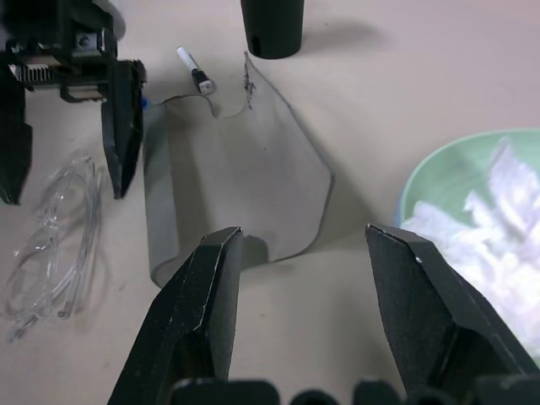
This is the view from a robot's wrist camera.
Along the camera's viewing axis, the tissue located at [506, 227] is 138 millimetres out.
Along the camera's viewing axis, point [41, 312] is 169 millimetres out.
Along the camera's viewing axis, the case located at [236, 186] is 216 millimetres out.
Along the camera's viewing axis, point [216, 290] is 68 millimetres out.
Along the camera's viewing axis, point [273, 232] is 189 millimetres out.
